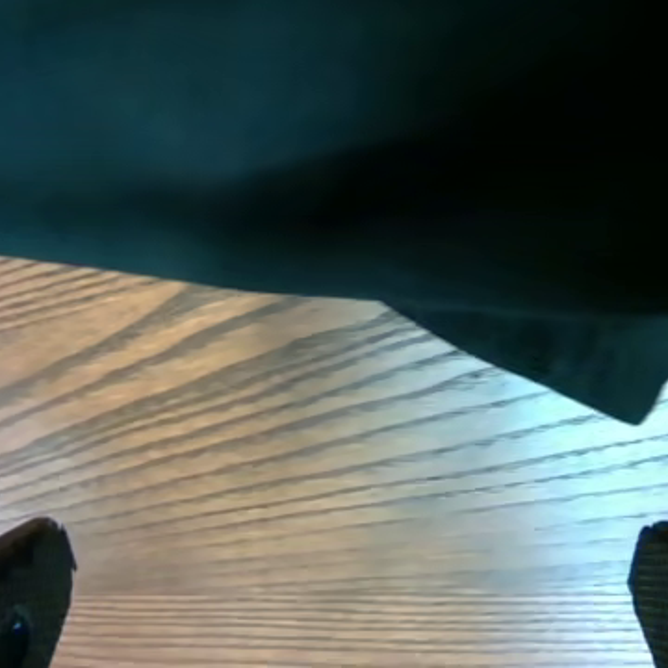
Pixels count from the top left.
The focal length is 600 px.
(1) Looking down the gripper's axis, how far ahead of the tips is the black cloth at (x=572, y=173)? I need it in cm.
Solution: 4.6 centimeters.
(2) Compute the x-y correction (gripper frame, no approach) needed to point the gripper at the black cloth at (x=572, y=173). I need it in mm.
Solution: Right: 42 millimeters, then up: 51 millimeters.
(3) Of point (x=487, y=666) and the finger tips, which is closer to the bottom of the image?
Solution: Point (x=487, y=666).
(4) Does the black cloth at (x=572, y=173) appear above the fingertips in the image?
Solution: Yes.
